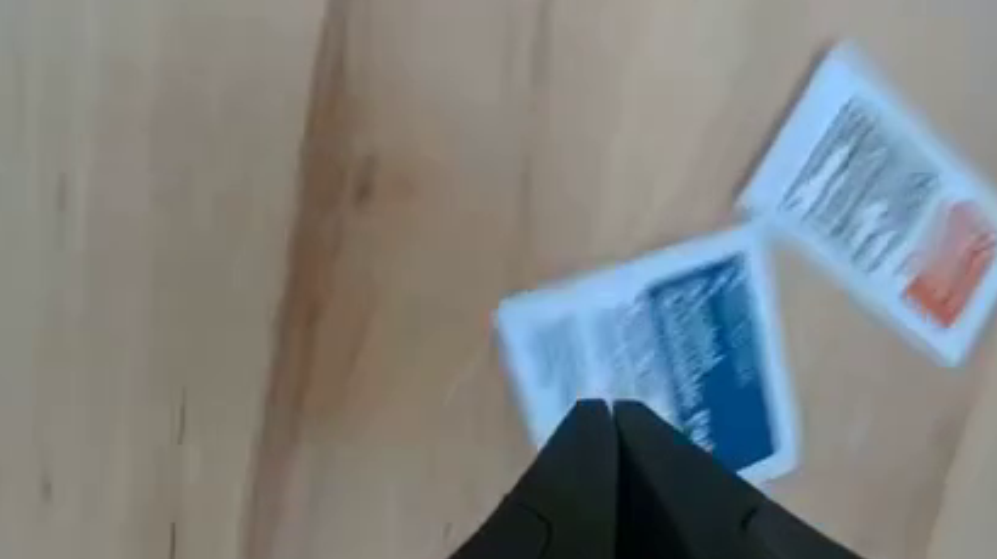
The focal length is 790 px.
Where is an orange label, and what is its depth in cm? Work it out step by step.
Location: (966, 246)
Edges: (926, 314), (982, 214)
Span in the image = sqrt((982 - 926)^2 + (314 - 214)^2) = 115 px
Actual span ≈ 2.2 cm
Depth = focal length * actual span / span in the image = 790 * 2.2 / 115 = 15.1 cm
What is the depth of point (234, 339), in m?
0.113
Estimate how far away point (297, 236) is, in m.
0.113
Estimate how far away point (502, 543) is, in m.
0.066
